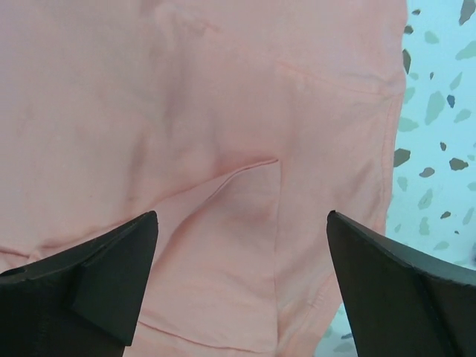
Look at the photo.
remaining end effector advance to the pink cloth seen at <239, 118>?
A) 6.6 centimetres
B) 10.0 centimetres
B)
